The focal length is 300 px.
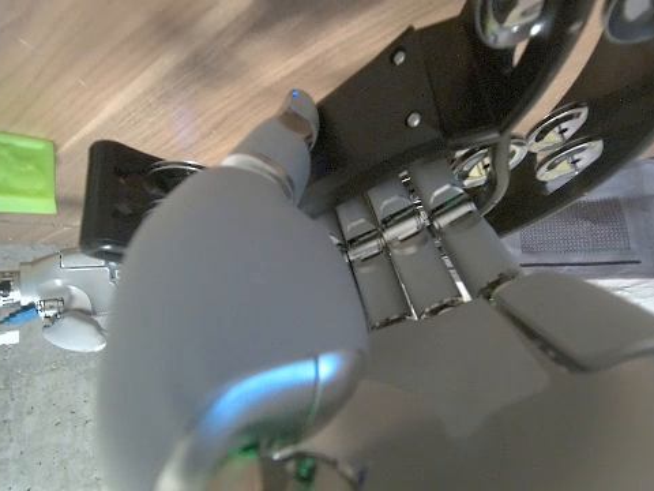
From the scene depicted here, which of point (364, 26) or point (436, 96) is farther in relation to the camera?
point (364, 26)

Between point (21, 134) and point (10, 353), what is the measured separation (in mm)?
662

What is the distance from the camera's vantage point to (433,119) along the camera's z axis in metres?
0.10

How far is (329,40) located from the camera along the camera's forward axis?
0.663 ft

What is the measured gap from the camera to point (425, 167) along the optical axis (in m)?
0.10

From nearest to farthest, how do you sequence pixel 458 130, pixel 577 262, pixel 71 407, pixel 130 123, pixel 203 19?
pixel 458 130 < pixel 203 19 < pixel 130 123 < pixel 577 262 < pixel 71 407

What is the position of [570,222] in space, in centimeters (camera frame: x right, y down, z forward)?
(46.1, -3.9, 53.8)

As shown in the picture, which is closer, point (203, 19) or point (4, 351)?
point (203, 19)

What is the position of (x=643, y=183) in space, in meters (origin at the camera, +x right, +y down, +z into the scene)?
(0.571, -0.103, 0.503)

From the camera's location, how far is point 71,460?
75.5 centimetres

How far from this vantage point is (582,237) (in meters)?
0.52

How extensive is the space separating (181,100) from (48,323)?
332mm

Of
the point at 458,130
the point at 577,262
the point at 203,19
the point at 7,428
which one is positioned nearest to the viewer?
the point at 458,130

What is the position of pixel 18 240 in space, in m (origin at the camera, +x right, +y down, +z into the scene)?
(-0.652, -0.008, 0.704)

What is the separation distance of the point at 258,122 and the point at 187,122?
6.2 centimetres

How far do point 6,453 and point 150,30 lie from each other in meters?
0.91

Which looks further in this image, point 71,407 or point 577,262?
point 71,407

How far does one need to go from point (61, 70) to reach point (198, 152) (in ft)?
0.44

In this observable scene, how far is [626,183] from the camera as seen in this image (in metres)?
0.52

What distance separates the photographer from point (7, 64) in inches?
8.31

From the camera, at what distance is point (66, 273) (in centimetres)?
42.3

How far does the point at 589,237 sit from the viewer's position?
0.52 meters

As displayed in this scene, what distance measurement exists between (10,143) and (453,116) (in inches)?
14.70
